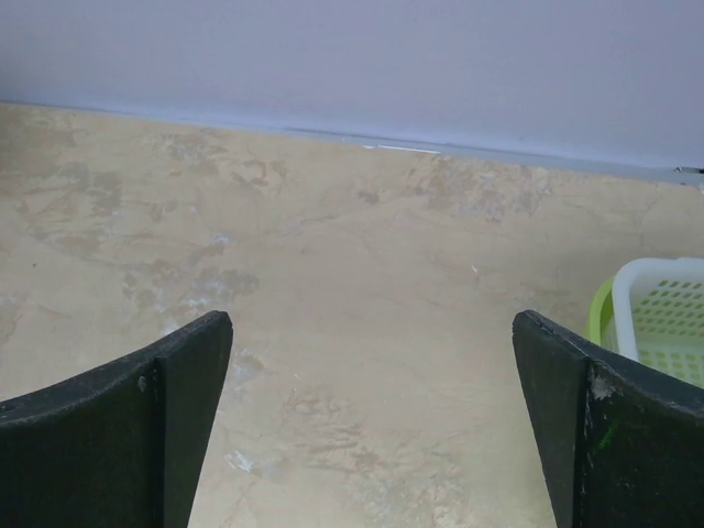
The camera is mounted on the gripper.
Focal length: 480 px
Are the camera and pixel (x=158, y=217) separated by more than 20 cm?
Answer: yes
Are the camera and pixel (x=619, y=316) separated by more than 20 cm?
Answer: yes
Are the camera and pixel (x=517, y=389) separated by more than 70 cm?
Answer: no
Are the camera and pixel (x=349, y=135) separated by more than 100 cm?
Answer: no
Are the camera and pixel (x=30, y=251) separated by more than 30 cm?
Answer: yes
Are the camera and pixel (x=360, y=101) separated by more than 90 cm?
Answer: no
